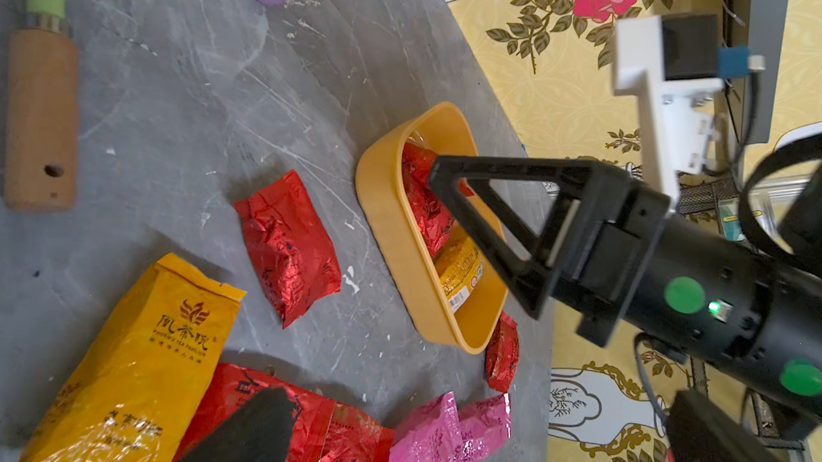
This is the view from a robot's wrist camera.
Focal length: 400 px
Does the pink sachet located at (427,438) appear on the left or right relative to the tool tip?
Left.
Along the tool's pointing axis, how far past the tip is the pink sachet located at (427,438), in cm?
17.0 cm.
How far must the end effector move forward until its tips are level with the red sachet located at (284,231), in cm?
17.5 cm.
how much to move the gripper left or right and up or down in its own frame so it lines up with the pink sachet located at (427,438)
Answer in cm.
Left 4.1 cm, then down 27.6 cm.
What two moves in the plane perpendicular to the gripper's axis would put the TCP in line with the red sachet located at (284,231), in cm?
Left 13.2 cm, then down 6.6 cm.
